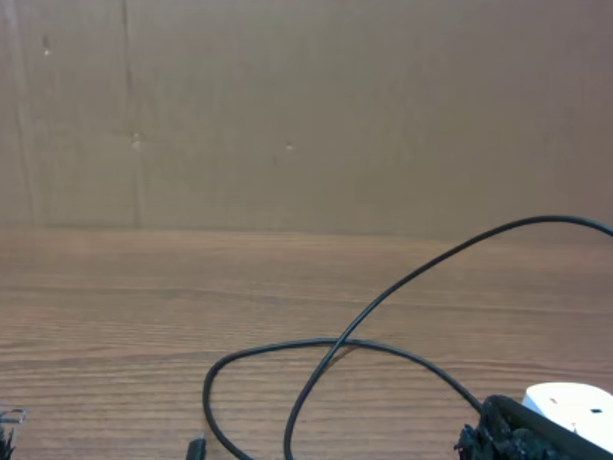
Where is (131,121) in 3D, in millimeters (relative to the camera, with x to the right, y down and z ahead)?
(-216, -135, 578)

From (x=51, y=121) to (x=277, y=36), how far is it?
0.972ft

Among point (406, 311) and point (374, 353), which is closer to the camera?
point (374, 353)

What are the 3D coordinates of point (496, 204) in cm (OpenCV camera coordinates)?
(23.8, -3.2, 64.8)

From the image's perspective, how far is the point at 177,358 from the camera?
390mm

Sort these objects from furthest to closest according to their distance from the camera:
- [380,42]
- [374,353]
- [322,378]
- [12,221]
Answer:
[12,221], [380,42], [374,353], [322,378]

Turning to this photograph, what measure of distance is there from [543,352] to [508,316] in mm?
55

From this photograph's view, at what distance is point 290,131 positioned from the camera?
596 mm

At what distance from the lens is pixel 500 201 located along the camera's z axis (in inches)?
25.46

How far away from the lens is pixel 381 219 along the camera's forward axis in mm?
646

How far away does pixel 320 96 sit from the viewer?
0.58 meters

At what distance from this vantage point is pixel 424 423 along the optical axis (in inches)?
13.84

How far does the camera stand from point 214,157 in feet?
1.97

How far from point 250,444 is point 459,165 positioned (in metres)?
0.44

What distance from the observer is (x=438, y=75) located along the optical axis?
1.910 ft

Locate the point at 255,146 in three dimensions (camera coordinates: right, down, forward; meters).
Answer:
(-0.065, -0.103, 0.600)

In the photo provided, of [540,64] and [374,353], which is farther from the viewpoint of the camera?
[540,64]

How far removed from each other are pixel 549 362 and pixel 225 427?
0.915 ft

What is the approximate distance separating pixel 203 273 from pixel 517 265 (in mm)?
363

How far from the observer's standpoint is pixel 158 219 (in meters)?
0.63

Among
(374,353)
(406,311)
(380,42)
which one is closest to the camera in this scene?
(374,353)

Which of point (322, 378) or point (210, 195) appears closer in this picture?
point (322, 378)

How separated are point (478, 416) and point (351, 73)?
0.39m
